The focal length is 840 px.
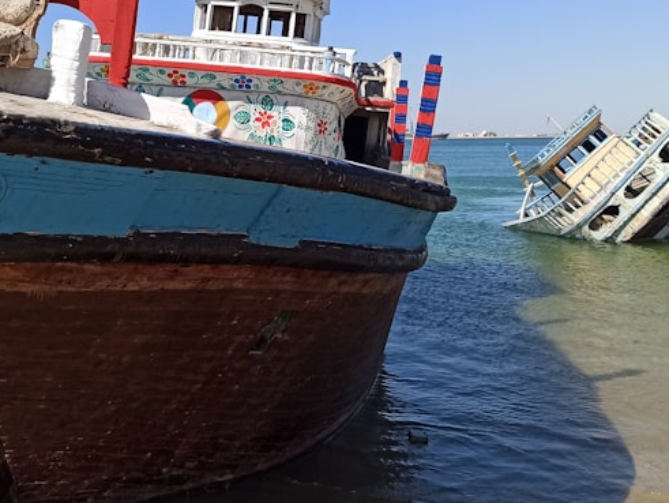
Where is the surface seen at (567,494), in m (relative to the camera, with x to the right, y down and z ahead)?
(1.74, 1.82, 6.82)

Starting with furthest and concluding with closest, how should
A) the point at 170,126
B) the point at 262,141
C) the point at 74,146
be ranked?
the point at 262,141 → the point at 170,126 → the point at 74,146

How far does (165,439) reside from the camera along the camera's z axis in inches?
194

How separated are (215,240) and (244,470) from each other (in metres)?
2.16

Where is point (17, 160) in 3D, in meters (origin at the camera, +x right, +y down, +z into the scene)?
(-1.34, -0.38, 3.42)

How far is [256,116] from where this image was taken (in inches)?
278

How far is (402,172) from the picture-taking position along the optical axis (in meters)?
8.05

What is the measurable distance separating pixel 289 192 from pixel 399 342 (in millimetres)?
7573

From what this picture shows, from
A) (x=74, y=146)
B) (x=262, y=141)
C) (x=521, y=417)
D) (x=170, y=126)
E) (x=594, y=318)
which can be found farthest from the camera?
(x=594, y=318)

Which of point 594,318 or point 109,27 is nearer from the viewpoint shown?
point 109,27

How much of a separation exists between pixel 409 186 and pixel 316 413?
1.82 meters

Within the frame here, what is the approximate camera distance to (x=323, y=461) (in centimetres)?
688

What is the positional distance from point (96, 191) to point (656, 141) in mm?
22985

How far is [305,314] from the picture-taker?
210 inches

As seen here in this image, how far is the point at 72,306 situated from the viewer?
157 inches

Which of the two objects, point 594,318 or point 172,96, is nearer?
point 172,96

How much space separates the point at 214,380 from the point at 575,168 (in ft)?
76.4

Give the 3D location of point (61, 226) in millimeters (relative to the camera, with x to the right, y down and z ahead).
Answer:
(-1245, -110, 3734)

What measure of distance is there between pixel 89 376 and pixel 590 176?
78.1ft

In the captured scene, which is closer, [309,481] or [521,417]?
[309,481]

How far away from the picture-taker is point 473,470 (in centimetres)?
716

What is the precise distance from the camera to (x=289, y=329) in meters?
5.23

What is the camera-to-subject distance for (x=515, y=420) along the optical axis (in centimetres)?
860
